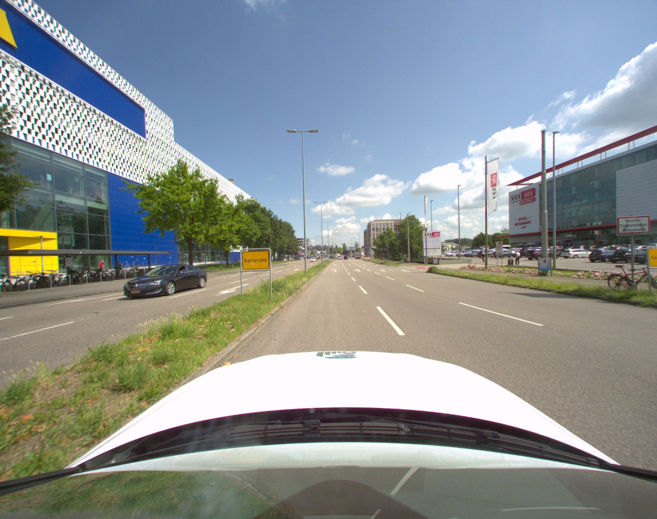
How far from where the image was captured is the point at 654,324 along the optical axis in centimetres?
528

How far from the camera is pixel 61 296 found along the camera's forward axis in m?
12.8

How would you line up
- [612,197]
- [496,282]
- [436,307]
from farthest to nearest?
[612,197]
[496,282]
[436,307]

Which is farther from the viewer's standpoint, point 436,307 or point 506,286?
point 506,286

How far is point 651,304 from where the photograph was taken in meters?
7.55

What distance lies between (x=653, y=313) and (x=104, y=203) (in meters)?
54.6

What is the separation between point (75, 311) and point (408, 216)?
51.8 metres

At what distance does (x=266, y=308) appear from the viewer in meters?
6.33

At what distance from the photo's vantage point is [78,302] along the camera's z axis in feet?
33.8

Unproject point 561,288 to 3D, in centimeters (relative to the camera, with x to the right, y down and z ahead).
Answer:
(991, 131, 1066)

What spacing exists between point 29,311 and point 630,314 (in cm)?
1839

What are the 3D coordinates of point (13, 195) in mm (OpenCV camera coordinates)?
(-18551, -3587, 14260)

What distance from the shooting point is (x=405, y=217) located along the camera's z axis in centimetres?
5249

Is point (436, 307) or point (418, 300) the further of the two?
point (418, 300)

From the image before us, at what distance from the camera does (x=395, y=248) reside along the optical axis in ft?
211

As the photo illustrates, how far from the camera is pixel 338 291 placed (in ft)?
35.8

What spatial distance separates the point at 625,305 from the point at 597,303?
1.97ft

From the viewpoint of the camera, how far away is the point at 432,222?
5624 cm

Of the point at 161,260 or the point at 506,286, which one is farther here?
the point at 161,260

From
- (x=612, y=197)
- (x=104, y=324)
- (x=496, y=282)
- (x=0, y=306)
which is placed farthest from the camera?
(x=612, y=197)

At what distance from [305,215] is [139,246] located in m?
39.9

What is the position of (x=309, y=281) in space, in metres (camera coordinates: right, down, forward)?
(-1.43, 1.46, 15.15)

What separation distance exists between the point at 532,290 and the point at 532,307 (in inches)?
188
